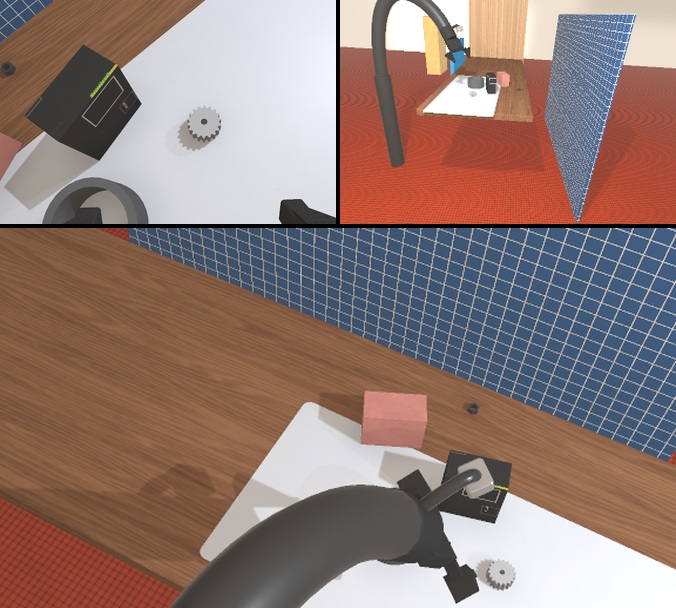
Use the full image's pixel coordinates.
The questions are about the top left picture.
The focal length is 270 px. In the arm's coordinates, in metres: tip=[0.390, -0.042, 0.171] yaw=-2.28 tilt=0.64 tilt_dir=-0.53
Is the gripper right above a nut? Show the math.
Nut: pixel (6, 67)
Spot straight below the gripper: (199, 212)
Error right in the picture ≈ -0.255 m
Error up in the picture ≈ 0.200 m
Picture right, in the arm's axes = (cos(yaw), sin(yaw)) = (cos(-2.28), sin(-2.28)) = (-0.651, -0.759)
Picture up, in the arm's axes = (-sin(yaw), cos(yaw)) = (0.759, -0.651)
Move = error right * picture right + error up * picture up = -0.255 * (-0.651, -0.759) + 0.200 * (0.759, -0.651) = (0.318, 0.063) m
Goal = tip + move = (0.390, -0.042) + (0.318, 0.063) = (0.708, 0.021) m
Length of the move = sqrt(0.318^2 + 0.063^2) = 0.324 m
Lined up (within 0.02 m)? 0.324 >= 0.02, so no
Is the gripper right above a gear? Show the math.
Gear: pixel (204, 119)
Spot straight below the gripper: (199, 212)
Error right in the picture ≈ 0.012 m
Error up in the picture ≈ 0.098 m
Picture right, in the arm's axes = (cos(yaw), sin(yaw)) = (cos(-2.28), sin(-2.28)) = (-0.651, -0.759)
Picture up, in the arm's axes = (-sin(yaw), cos(yaw)) = (0.759, -0.651)
Move = error right * picture right + error up * picture up = 0.012 * (-0.651, -0.759) + 0.098 * (0.759, -0.651) = (0.067, -0.073) m
Goal = tip + move = (0.390, -0.042) + (0.067, -0.073) = (0.457, -0.115) m
Length of the move = sqrt(0.067^2 + (-0.073)^2) = 0.099 m
Lined up (within 0.02 m)? 0.099 >= 0.02, so no
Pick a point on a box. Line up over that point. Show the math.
Box: pixel (86, 104)
Spot straight below the gripper: (199, 212)
Error right in the picture ≈ -0.091 m
Error up in the picture ≈ 0.093 m
Picture right, in the arm's axes = (cos(yaw), sin(yaw)) = (cos(-2.28), sin(-2.28)) = (-0.651, -0.759)
Picture up, in the arm's axes = (-sin(yaw), cos(yaw)) = (0.759, -0.651)
Move = error right * picture right + error up * picture up = -0.091 * (-0.651, -0.759) + 0.093 * (0.759, -0.651) = (0.130, 0.009) m
Goal = tip + move = (0.390, -0.042) + (0.130, 0.009) = (0.520, -0.033) m
Length of the move = sqrt(0.130^2 + 0.009^2) = 0.130 m
Lined up to begin with (within 0.02 m)? 0.130 >= 0.02, so no
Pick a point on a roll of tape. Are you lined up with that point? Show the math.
Roll of tape: pixel (79, 194)
Spot straight below the gripper: (199, 212)
Error right in the picture ≈ -0.124 m
Error up in the picture ≈ 0.022 m
Picture right, in the arm's axes = (cos(yaw), sin(yaw)) = (cos(-2.28), sin(-2.28)) = (-0.651, -0.759)
Picture up, in the arm's axes = (-sin(yaw), cos(yaw)) = (0.759, -0.651)
Move = error right * picture right + error up * picture up = -0.124 * (-0.651, -0.759) + 0.022 * (0.759, -0.651) = (0.097, 0.080) m
Goal = tip + move = (0.390, -0.042) + (0.097, 0.080) = (0.487, 0.038) m
Length of the move = sqrt(0.097^2 + 0.080^2) = 0.126 m
Lined up (within 0.02 m)? 0.126 >= 0.02, so no
